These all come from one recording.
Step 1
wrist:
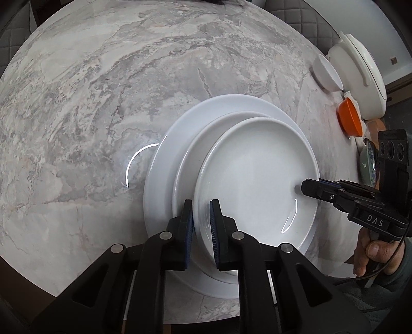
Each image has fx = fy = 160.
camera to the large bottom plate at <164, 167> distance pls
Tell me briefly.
4.8 inches from the camera.

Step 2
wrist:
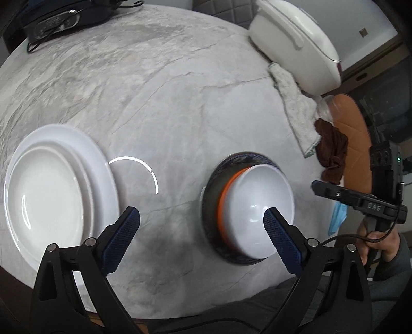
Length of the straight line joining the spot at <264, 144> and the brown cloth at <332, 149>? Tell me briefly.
About 10.6 inches.

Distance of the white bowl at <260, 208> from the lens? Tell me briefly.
It's 7.1 inches away.

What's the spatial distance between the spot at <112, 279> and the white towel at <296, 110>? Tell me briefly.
They're about 20.2 inches apart.

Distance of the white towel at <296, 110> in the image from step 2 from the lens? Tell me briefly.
13.4 inches or so.

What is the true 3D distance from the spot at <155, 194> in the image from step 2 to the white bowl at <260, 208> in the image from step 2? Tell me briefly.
Close to 5.5 inches.

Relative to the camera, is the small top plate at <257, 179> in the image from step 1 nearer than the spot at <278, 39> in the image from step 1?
Yes.

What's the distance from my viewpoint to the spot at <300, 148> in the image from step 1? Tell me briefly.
It's about 6.1 inches away.

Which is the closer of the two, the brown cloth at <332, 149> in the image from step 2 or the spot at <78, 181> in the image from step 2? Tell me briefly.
The spot at <78, 181> in the image from step 2, it seems.

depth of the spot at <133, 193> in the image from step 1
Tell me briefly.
The spot at <133, 193> in the image from step 1 sits about 5.4 inches away.

